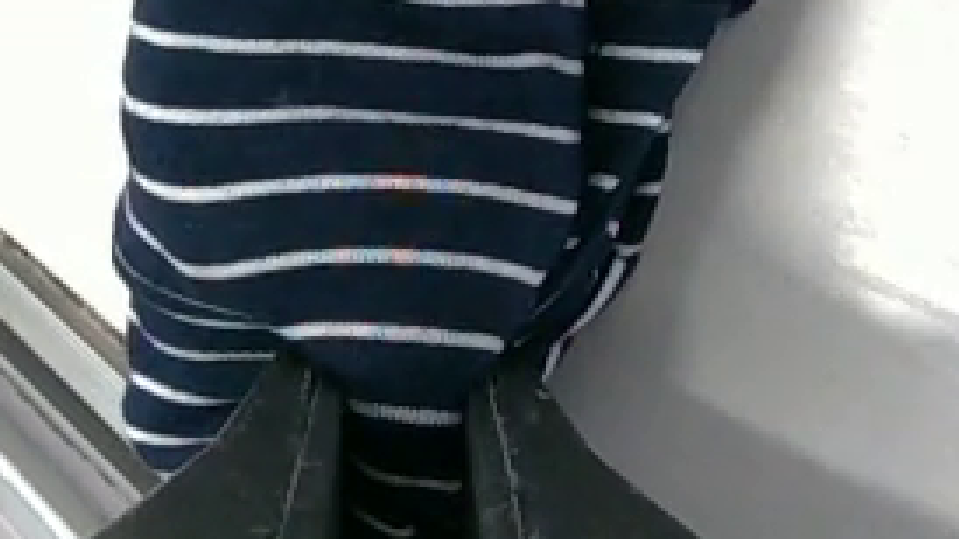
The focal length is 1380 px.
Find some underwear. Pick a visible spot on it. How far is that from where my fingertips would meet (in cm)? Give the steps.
Where the fingertips would meet: pixel (385, 347), depth ≈ 14.9 cm
Underwear: pixel (383, 1), depth ≈ 13.0 cm
Ahead = object depth − fingertip depth = 13.0 − 14.9 = -1.9 cm
Right of the fingertips ≈ 0.0 cm
Down from the fingertips ≈ -3.5 cm
Total distance = √(ahead² + right² + down²) = √((-1.9)² + 0.0² + (-3.5)²) = 4.0 cm
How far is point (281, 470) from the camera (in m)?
0.102
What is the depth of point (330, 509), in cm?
10.6
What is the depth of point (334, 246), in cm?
12.9
